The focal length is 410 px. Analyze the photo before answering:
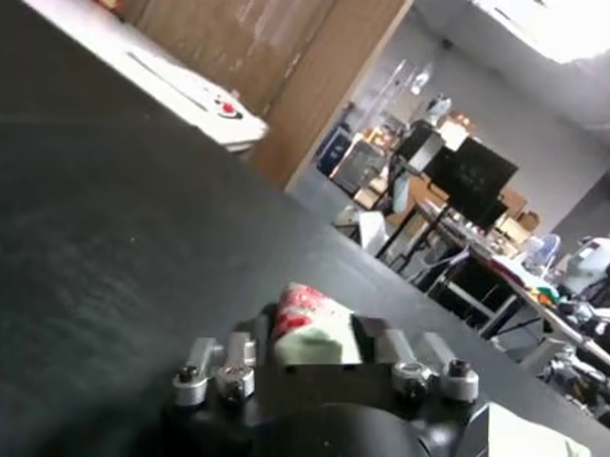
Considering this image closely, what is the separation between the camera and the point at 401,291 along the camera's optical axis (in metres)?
0.56

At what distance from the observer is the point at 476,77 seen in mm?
6641

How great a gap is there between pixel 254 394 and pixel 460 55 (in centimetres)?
752.1

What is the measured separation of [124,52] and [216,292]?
673mm

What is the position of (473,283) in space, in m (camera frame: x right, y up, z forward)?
(1.612, -0.528, 3.931)

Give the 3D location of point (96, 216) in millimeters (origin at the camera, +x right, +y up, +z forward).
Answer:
(-135, 8, 259)

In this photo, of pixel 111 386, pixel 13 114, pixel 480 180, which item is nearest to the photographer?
pixel 111 386

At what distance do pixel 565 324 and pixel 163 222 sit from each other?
174.7 centimetres

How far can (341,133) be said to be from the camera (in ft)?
23.25

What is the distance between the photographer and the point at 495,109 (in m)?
6.67

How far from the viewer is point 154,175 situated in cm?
37.2

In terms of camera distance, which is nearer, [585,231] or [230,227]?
[230,227]

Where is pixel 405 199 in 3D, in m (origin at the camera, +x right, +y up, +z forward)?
(0.952, 0.277, 3.902)

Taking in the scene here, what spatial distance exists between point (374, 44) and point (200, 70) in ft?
2.10

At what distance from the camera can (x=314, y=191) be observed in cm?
511.6

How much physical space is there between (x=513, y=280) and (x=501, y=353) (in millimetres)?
1377

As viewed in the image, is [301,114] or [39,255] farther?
[301,114]

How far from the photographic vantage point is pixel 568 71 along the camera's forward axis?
6.30 m

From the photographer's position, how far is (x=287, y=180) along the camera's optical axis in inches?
41.70

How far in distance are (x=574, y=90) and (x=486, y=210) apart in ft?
18.57

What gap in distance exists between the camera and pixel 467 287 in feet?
13.00

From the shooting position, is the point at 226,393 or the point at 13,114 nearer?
the point at 226,393

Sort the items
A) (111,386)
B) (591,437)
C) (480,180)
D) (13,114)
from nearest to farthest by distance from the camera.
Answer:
1. (111,386)
2. (13,114)
3. (591,437)
4. (480,180)
